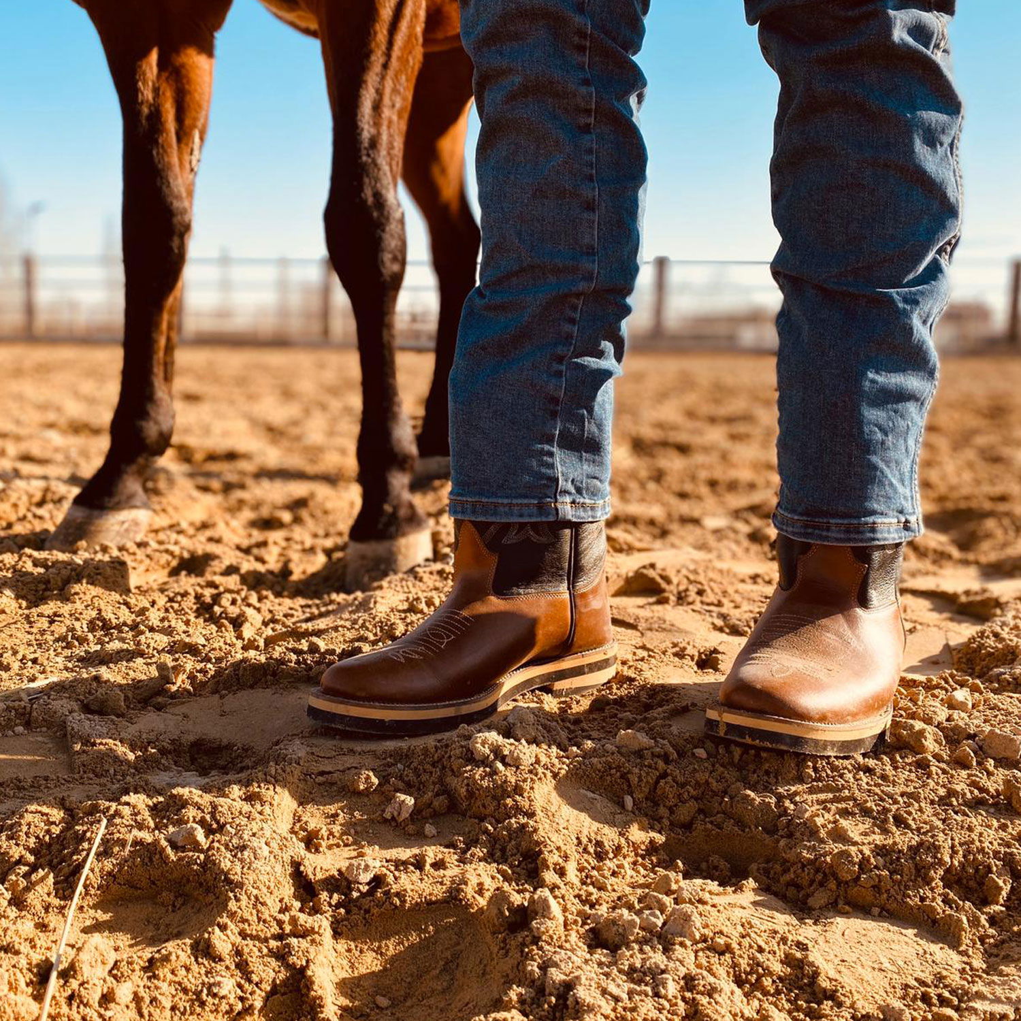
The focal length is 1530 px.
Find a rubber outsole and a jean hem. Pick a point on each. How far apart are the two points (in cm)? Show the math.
Rubber outsole: at (467, 710), depth ≈ 137.4 cm
Jean hem: at (528, 510), depth ≈ 138.6 cm
Difference across the image ≈ 18.8 cm
Depth difference = 138.6 − 137.4 = 1.2 cm
Straight-line distance = √(difference across the image² + depth difference²) = √(18.8² + 1.2²) = 18.8 cm
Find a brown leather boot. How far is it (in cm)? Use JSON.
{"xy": [486, 634], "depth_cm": 139.1}
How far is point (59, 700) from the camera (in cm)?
142.3
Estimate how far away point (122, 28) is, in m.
1.865
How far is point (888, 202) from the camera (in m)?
1.324
